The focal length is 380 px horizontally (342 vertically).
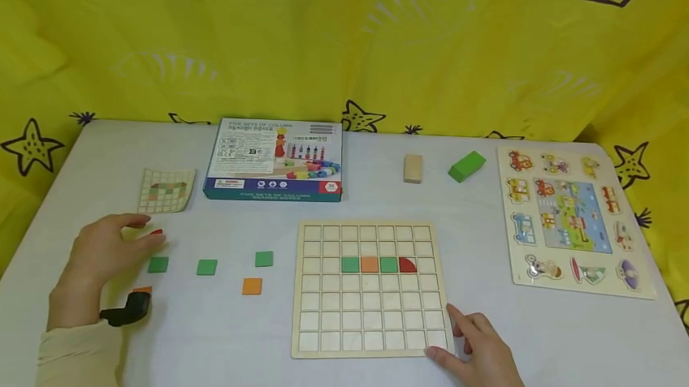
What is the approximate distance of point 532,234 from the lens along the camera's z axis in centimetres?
62.5

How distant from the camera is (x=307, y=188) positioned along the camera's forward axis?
0.631 metres

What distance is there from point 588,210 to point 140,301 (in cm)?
71.0

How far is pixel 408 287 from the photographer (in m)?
0.577

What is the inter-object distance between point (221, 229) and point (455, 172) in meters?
0.410

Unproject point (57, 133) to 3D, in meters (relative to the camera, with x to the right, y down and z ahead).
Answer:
(-0.507, -0.119, 0.686)

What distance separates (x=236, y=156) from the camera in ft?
2.145

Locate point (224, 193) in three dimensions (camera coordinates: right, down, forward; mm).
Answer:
(-193, -1, 623)

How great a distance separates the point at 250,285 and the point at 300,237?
0.352 feet

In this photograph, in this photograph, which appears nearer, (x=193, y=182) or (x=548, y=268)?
(x=548, y=268)

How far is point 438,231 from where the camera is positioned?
62.5 centimetres

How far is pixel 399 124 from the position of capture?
713 mm

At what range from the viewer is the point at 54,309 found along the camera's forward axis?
439 millimetres

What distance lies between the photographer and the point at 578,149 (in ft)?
2.380

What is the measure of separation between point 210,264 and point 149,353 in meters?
0.145

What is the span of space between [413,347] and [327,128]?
424 mm

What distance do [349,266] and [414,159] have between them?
253 mm

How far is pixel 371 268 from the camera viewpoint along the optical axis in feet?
1.930

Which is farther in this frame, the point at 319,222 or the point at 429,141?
the point at 429,141

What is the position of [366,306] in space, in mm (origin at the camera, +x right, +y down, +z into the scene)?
(32, 182, 561)

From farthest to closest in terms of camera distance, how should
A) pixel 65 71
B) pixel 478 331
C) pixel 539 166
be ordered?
pixel 539 166
pixel 65 71
pixel 478 331

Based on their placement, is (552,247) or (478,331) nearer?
(478,331)

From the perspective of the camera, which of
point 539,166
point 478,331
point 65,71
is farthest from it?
point 539,166
